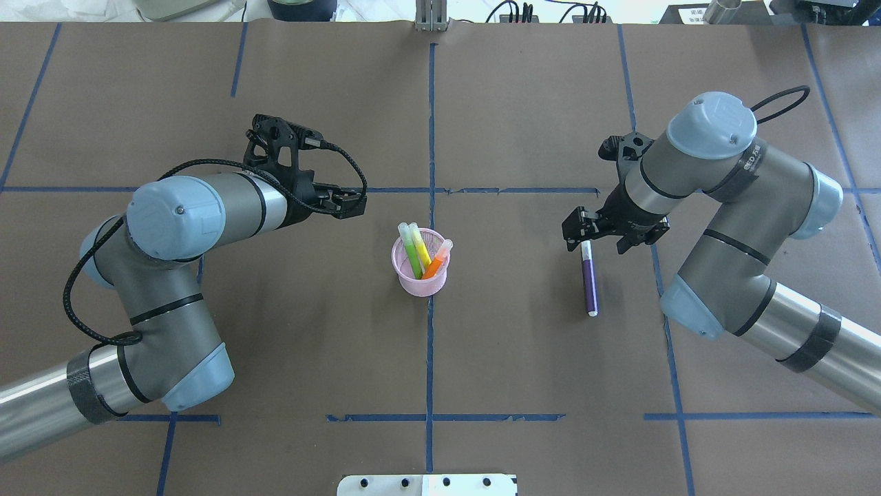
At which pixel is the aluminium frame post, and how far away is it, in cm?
(431, 15), 99.4 cm
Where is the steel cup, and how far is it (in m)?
(718, 12), 1.074 m
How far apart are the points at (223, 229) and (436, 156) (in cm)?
51.4
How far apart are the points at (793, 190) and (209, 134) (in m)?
0.940
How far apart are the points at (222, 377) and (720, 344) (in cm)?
75.3
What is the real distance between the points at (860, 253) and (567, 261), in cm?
52.6
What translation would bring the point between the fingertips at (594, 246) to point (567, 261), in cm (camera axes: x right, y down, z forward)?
-2.8, 2.6, 6.2
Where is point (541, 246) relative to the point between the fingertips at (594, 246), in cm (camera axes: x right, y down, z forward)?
-7.3, 0.0, 6.7
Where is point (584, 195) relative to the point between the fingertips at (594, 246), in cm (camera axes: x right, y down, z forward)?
1.5, -9.6, 10.5
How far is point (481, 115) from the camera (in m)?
0.959
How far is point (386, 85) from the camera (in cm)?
98.0
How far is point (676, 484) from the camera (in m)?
0.727
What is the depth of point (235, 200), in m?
0.490
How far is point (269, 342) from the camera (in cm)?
79.4
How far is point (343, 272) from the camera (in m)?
0.844
